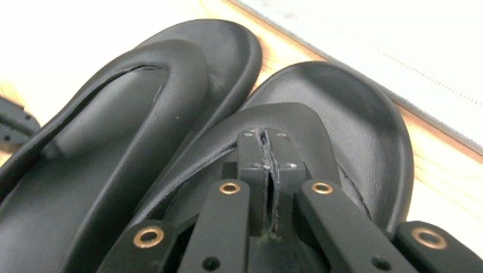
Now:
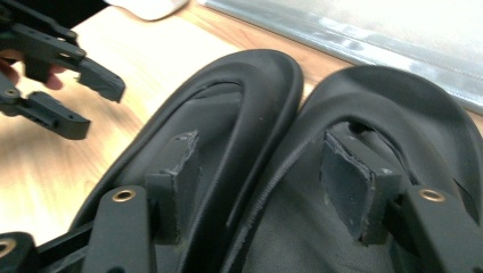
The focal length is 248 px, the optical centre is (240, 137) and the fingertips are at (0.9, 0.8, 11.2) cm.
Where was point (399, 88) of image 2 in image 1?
[353, 96]
